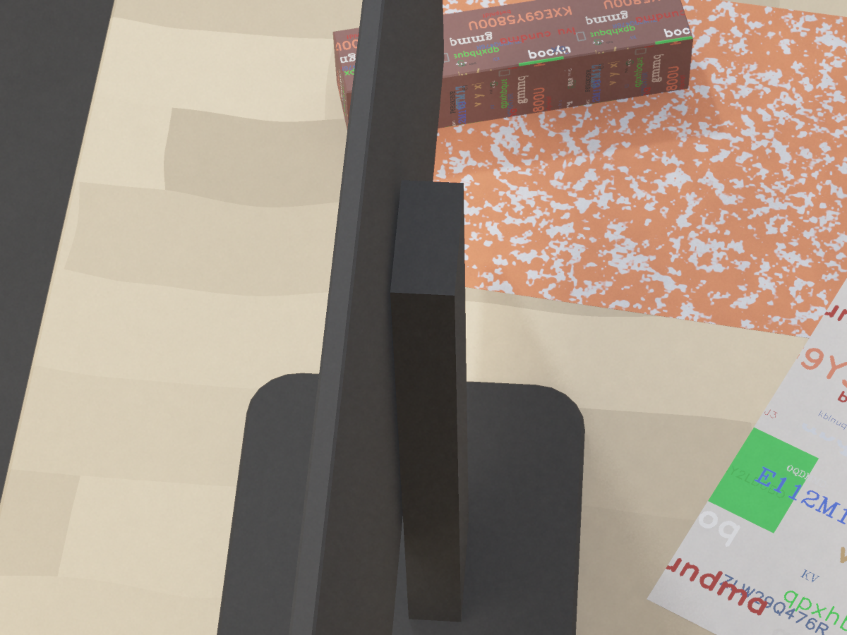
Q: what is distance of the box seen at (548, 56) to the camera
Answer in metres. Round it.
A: approximately 1.4 m
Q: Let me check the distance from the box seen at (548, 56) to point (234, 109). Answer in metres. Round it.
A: approximately 0.2 m
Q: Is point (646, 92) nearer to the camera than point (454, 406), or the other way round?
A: point (454, 406)
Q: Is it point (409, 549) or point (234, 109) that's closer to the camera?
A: point (409, 549)
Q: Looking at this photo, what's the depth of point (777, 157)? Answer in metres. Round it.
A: approximately 1.4 m
